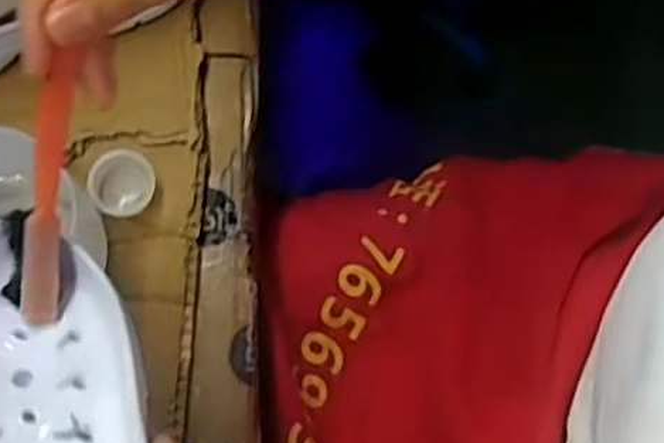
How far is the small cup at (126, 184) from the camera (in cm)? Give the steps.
Opposite edges: (122, 147), (122, 220)
True size ≈ 4.0 cm
Size in the image = 220 − 147 = 73 px
Focal length ≈ 840 px
Distance = focal length × true size ÷ size in the image = 840 × 4.0 ÷ 73 = 46.0 cm
